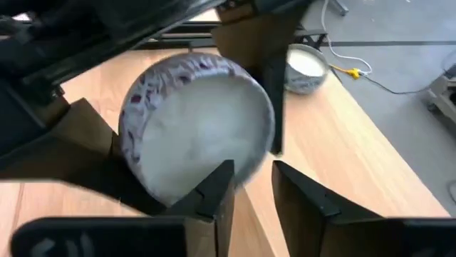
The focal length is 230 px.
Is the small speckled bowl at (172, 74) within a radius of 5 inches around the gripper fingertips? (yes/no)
Yes
